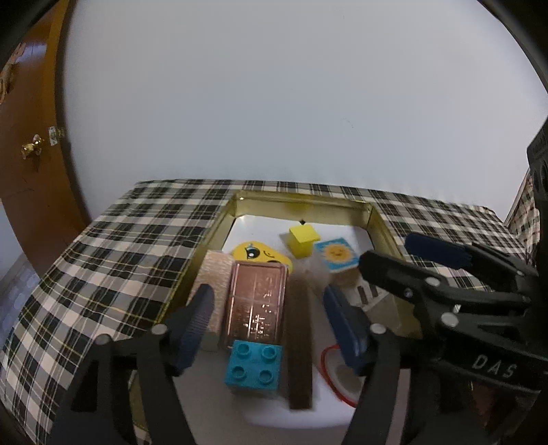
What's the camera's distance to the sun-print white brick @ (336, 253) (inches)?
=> Around 6.8 in.
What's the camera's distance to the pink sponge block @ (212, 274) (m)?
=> About 0.157 m.
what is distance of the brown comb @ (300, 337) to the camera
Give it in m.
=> It's roughly 0.157 m from the lens.
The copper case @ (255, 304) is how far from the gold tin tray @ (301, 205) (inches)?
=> Best guess: 6.7 in.
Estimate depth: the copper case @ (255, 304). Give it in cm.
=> That's 14.6 cm.
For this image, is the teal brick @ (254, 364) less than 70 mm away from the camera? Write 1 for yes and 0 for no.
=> 0
